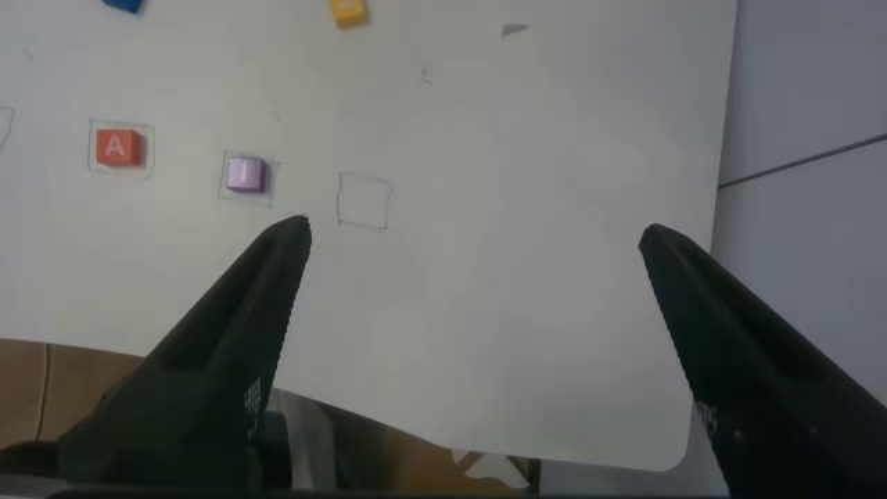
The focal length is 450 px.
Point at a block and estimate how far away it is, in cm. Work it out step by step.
Pixel: (118, 143)
Endpoints: (119, 129), (119, 165)
Span in pixels = 165 - 129 = 36 px
Real span ~ 3.2 cm
Depth = focal length * real span / span in pixels = 450 * 3.2 / 36 = 40.0 cm
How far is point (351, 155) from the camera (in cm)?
43.7
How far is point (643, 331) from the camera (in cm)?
45.7
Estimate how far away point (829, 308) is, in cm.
36.1
